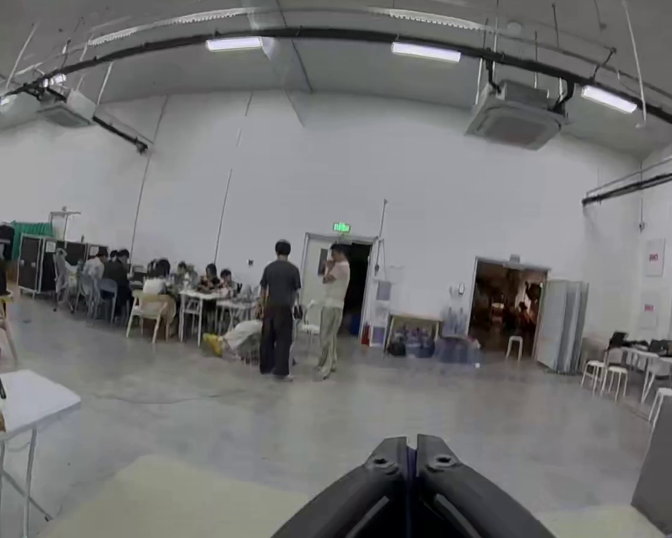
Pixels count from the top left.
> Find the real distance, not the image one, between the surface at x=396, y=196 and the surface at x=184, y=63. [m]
The surface at x=184, y=63 lies at a distance from the surface at x=396, y=196 of about 5.56m.
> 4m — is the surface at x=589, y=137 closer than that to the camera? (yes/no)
No.
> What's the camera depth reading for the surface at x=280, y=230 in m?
The depth of the surface at x=280, y=230 is 7.14m.
